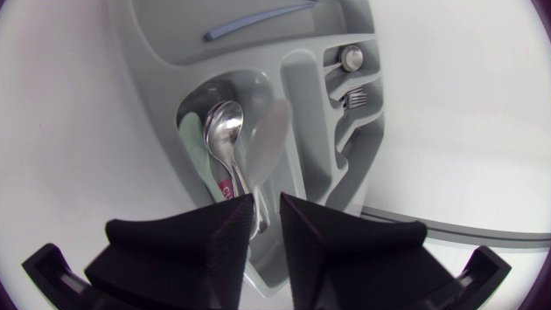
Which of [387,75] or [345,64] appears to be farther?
[387,75]

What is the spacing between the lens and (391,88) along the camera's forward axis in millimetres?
542

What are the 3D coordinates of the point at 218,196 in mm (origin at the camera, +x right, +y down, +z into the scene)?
(-39, 29, 131)

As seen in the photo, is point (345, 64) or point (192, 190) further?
point (345, 64)

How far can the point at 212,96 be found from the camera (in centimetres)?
11.8

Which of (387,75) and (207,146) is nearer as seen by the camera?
(207,146)

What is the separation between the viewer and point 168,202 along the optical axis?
111 millimetres

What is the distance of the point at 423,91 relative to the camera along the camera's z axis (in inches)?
18.59

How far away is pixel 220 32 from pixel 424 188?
83.3 centimetres

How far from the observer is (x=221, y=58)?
0.278ft

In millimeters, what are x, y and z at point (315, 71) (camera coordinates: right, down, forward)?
(30, -62, 137)

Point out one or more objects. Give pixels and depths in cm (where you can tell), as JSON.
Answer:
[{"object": "shiny spoons", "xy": [223, 129], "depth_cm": 12.0}, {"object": "blurred spoon", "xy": [269, 139]}, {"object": "blue stick", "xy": [247, 22], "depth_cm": 13.0}]

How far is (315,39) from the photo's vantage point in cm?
13.0

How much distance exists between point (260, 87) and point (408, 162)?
72.6cm

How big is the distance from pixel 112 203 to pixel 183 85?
0.078 metres

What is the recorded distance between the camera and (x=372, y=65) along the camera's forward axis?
11.35 inches

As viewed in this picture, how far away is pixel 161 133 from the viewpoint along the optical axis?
7.4 centimetres

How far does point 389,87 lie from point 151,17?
0.659 m
